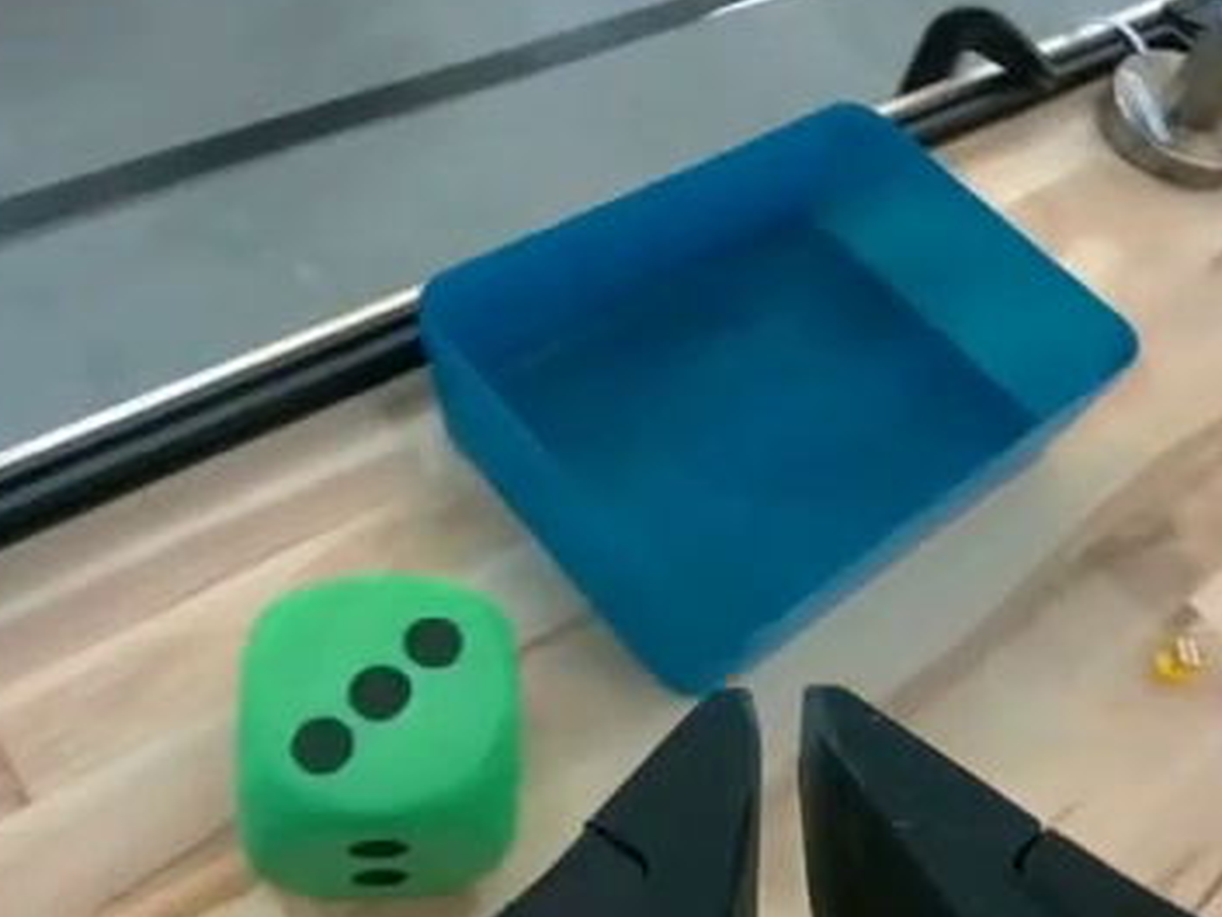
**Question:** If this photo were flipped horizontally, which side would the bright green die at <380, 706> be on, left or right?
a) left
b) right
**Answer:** b

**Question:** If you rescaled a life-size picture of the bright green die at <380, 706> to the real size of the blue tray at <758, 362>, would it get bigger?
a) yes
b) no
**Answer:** a

